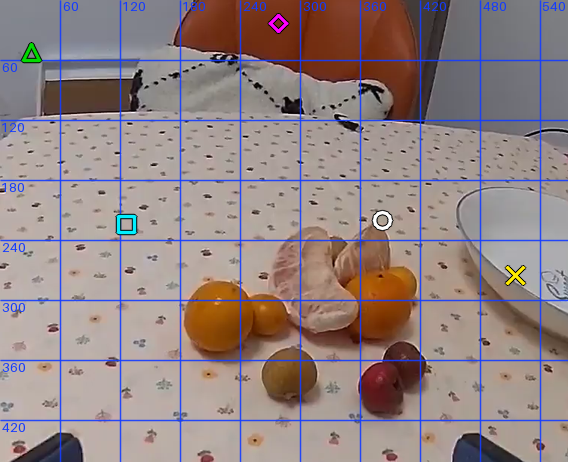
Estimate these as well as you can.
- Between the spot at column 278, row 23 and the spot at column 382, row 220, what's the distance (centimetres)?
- 73 centimeters
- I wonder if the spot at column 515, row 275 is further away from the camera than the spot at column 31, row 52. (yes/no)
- No
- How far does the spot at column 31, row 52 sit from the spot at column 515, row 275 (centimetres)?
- 167 centimeters
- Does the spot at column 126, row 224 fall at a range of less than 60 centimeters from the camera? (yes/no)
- Yes
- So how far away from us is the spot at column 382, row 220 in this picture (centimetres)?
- 46 centimeters
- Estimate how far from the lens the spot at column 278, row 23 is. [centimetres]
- 107 centimeters
